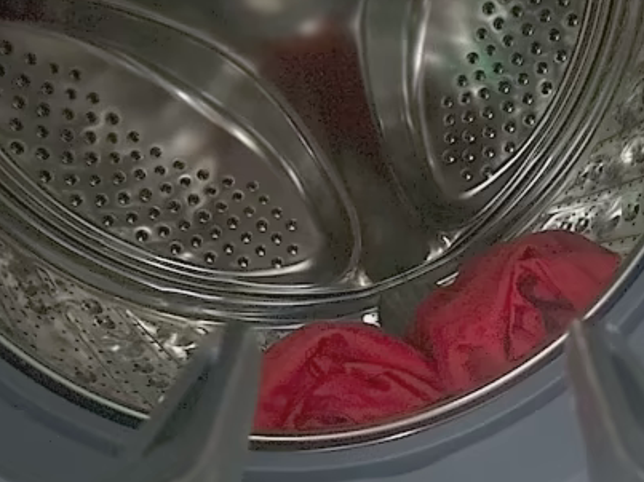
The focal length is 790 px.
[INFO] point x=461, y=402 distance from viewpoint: 36.5 cm.
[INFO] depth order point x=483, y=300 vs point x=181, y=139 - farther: Point x=181, y=139.
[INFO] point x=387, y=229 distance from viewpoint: 66.0 cm.
